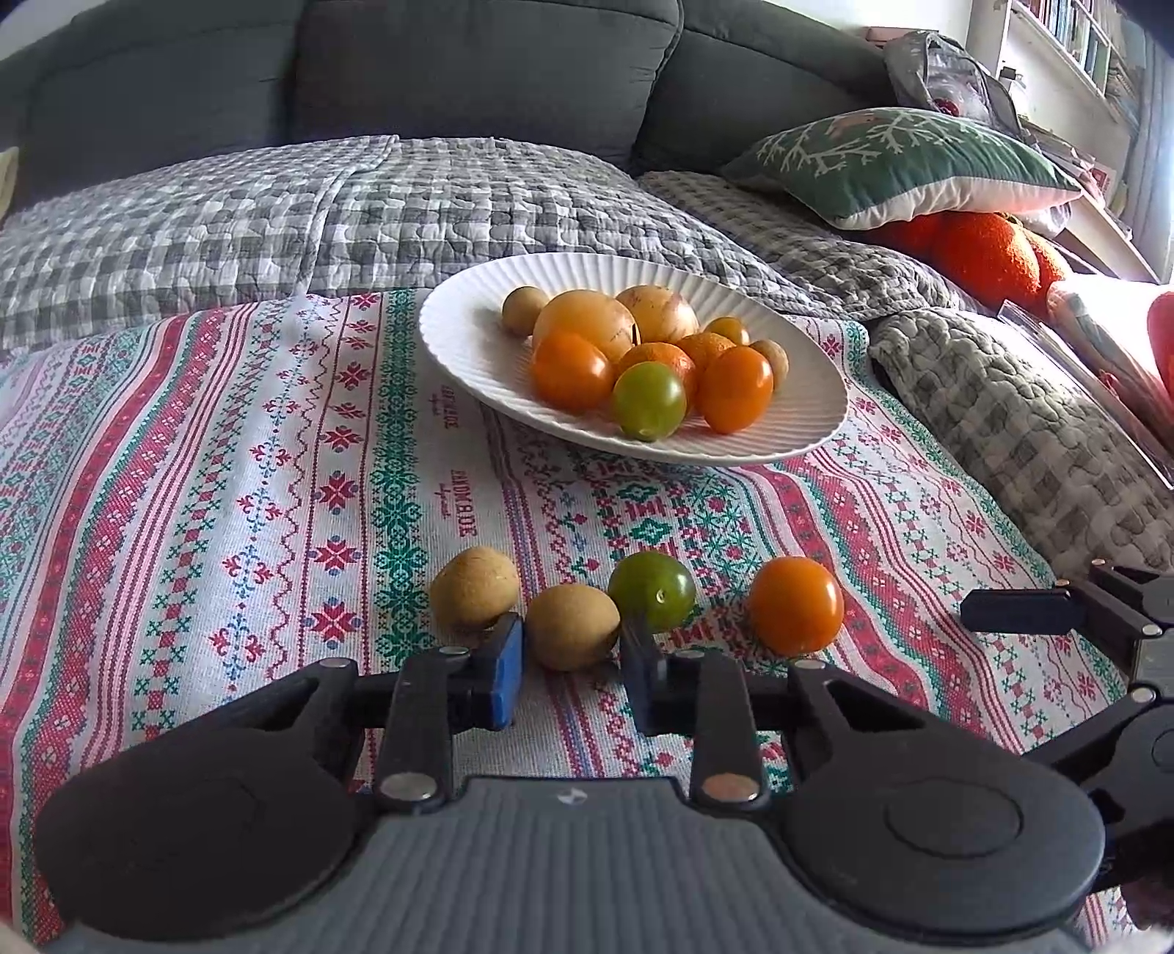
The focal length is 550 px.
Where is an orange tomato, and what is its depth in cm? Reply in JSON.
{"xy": [797, 606], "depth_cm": 16.3}
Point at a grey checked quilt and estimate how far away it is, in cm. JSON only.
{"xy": [294, 213], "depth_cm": 29.5}
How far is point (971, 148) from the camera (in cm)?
36.3
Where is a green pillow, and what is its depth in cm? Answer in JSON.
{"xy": [903, 166], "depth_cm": 38.8}
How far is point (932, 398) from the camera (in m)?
0.321
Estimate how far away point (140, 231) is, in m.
0.267
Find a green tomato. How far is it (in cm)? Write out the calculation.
Position in the image: (651, 591)
Edge pixels: (615, 569), (692, 611)
Span in pixels = sqrt((692 - 615)^2 + (611 - 569)^2) = 88 px
Physical span ≈ 2.7 cm
Depth = focal length * physical span / span in pixels = 550 * 2.7 / 88 = 16.9 cm
